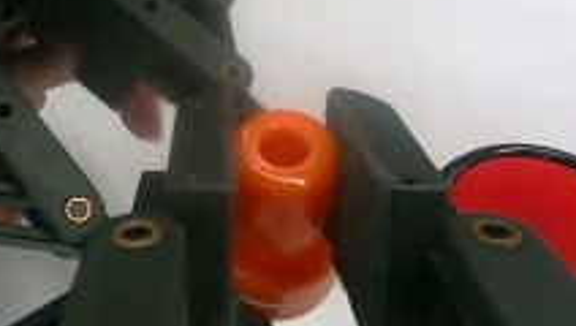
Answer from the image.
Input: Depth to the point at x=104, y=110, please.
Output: Maybe 28.5 cm.
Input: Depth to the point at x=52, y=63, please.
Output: Maybe 15.7 cm.
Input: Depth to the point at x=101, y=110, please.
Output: Maybe 28.5 cm.
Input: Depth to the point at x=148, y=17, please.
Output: Maybe 12.5 cm.
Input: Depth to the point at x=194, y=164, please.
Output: Maybe 7.2 cm.
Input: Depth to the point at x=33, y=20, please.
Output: Maybe 13.6 cm.
